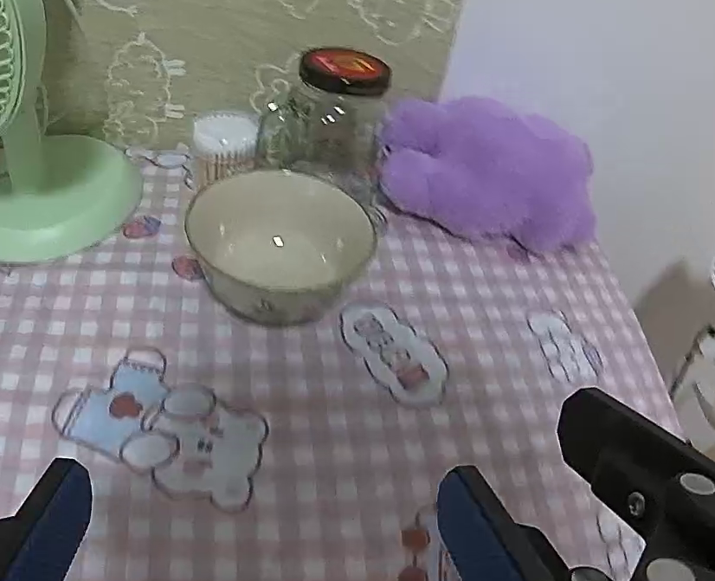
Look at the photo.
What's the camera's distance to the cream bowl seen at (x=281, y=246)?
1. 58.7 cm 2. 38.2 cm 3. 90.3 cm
2. 38.2 cm

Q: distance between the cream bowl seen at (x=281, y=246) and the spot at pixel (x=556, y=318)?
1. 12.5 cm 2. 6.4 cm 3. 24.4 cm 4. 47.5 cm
3. 24.4 cm

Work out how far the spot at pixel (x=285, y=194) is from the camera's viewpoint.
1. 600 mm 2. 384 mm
2. 384 mm

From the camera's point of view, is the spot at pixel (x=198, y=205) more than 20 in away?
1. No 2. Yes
1. No

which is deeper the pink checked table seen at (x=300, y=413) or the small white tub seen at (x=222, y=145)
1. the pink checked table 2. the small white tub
2. the small white tub

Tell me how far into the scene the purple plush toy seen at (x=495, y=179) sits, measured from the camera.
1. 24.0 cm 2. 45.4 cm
2. 45.4 cm

